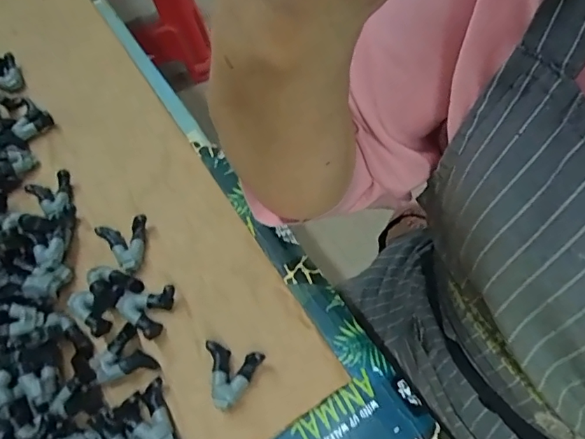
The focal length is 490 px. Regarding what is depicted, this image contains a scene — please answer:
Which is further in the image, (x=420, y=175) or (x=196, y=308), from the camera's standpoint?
(x=196, y=308)

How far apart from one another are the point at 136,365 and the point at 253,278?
98 millimetres

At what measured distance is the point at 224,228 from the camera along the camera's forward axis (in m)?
0.379

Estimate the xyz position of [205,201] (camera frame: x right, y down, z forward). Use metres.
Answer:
(-0.069, -0.014, 0.390)

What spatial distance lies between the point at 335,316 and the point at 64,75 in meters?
0.349

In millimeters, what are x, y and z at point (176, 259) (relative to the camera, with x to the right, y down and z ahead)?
(-88, 30, 373)

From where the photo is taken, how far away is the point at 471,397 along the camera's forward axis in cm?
35.0

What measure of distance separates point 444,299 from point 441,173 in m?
0.117

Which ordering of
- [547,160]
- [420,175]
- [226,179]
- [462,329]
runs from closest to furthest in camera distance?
1. [547,160]
2. [420,175]
3. [462,329]
4. [226,179]

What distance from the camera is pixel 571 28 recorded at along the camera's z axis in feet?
0.608

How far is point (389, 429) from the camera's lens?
300mm

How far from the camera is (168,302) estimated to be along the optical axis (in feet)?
1.146

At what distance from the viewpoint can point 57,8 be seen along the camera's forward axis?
1.689 ft

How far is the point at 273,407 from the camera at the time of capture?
31.8 centimetres

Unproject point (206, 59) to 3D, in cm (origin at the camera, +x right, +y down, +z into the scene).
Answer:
(-24.8, -45.8, 141.3)

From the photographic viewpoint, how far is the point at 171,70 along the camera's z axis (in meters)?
1.393

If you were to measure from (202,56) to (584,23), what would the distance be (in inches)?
52.86

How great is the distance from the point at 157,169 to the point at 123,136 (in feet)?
0.183

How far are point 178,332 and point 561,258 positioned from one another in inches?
9.67

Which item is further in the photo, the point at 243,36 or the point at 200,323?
the point at 200,323

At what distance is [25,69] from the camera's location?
0.488 metres

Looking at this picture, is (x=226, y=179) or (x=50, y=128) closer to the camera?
(x=226, y=179)

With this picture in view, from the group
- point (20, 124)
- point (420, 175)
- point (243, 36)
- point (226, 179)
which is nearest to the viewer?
point (243, 36)
